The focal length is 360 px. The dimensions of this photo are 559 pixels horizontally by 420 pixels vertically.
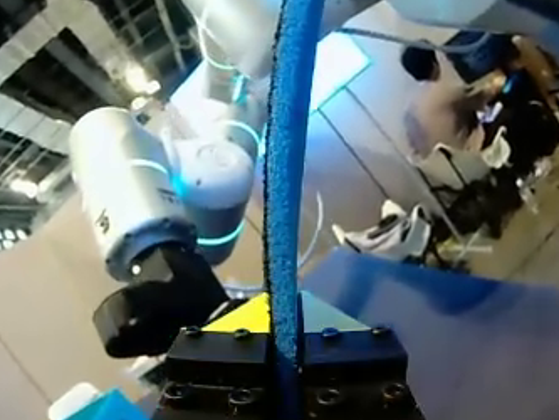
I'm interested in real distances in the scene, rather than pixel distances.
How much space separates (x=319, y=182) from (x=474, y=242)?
39.79 inches

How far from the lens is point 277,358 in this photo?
8.6 centimetres

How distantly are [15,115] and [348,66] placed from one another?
5.261 metres

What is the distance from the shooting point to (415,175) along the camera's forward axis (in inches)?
78.98

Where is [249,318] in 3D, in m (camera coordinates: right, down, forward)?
(-0.009, 0.031, 0.099)

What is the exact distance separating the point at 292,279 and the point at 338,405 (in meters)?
0.031

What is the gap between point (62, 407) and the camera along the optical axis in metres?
1.746

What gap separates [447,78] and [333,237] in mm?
1433

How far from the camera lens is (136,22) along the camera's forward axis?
4.726 metres

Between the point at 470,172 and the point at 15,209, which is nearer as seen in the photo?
the point at 470,172

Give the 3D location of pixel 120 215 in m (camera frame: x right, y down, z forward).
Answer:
(-0.134, 0.008, 0.280)

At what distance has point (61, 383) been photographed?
1.957m

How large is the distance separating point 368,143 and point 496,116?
31.28 inches

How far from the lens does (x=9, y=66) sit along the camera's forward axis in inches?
138.85

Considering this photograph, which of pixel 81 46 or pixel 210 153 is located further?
pixel 81 46

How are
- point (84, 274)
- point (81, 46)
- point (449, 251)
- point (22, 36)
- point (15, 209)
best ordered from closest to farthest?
point (449, 251) → point (84, 274) → point (22, 36) → point (81, 46) → point (15, 209)

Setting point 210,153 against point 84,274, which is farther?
point 84,274

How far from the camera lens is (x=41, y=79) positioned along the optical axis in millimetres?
4236

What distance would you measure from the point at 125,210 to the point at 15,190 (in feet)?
23.976

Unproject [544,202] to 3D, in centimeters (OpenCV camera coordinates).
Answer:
(144.8, 1.6, 155.8)

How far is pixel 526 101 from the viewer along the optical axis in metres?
1.788

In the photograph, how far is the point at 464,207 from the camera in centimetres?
198.2

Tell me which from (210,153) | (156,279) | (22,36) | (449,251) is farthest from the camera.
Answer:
(22,36)
